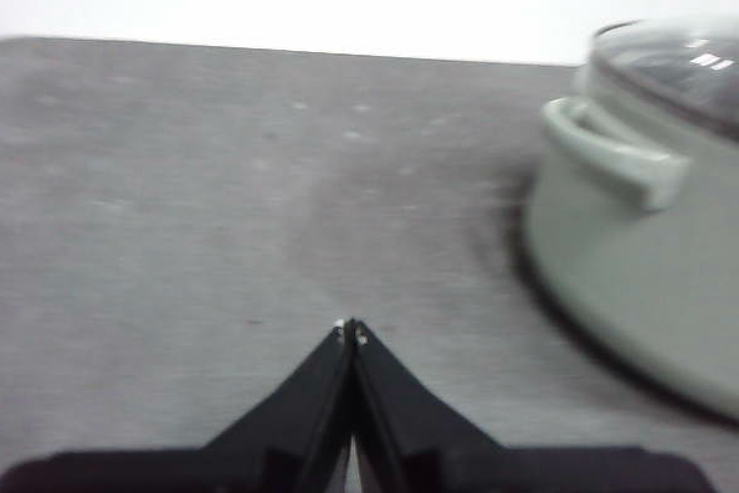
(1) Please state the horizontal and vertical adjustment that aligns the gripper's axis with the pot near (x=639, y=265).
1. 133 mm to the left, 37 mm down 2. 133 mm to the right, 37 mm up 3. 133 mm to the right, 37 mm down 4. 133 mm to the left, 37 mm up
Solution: 3
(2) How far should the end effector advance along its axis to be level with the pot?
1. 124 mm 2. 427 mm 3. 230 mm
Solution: 1
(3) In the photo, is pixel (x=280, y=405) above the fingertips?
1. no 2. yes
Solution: 1
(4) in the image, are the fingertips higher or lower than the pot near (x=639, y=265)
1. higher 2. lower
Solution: 2
